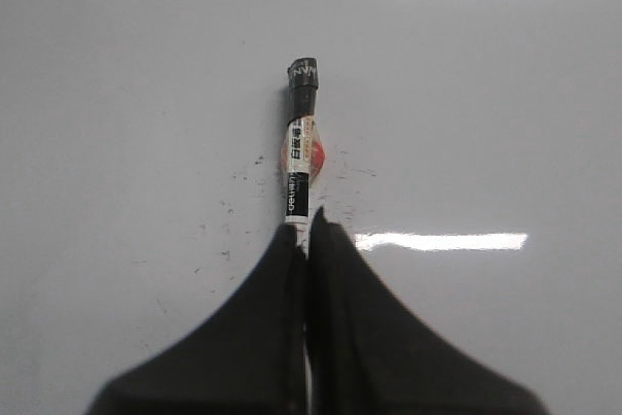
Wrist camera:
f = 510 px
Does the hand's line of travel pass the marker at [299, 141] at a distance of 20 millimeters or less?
No
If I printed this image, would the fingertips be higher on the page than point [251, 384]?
Yes
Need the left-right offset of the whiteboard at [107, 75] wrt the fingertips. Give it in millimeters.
left by 144
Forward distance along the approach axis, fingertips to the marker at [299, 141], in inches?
8.3
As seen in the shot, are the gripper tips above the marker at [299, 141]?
No
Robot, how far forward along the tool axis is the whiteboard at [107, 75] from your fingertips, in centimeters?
26.7
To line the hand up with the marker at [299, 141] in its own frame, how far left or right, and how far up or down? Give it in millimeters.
left by 5 / down by 40
